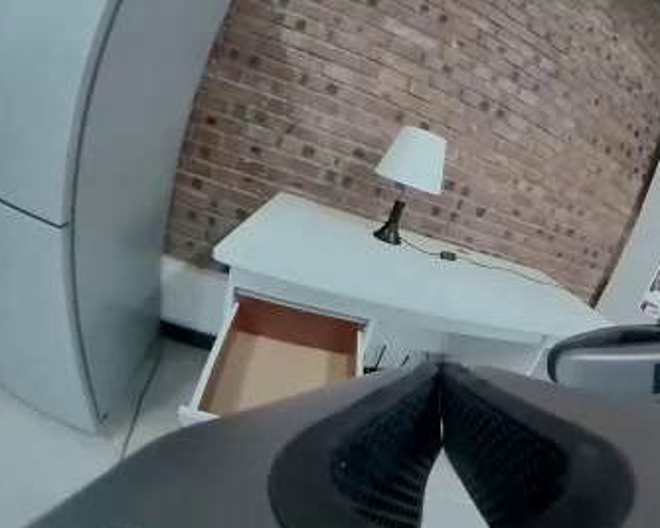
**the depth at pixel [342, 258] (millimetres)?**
Estimated at 752mm.

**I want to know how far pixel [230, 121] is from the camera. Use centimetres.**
It's 104.5cm away.

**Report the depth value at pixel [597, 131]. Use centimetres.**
Close to 94.7cm.

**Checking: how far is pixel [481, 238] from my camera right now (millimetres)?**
Estimated at 1193mm.

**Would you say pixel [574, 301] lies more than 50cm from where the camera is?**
Yes.

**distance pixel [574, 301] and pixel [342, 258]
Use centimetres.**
My estimate is 95.1cm.

